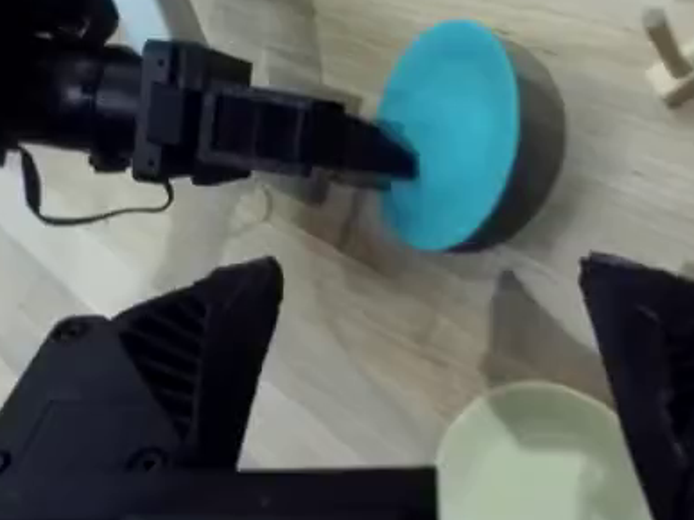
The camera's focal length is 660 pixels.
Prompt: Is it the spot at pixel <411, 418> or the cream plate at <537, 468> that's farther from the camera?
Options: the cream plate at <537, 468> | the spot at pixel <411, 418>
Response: the spot at pixel <411, 418>

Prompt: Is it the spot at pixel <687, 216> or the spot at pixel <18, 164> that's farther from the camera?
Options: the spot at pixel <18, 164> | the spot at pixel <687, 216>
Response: the spot at pixel <18, 164>

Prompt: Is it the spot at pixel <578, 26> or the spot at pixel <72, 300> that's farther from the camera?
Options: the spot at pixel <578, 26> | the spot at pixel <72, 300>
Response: the spot at pixel <72, 300>

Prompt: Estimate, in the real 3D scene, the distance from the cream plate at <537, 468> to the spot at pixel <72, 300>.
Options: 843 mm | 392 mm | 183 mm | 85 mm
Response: 392 mm

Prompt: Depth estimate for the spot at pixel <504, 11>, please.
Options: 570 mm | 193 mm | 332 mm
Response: 332 mm

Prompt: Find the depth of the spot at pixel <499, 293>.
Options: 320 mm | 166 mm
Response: 320 mm

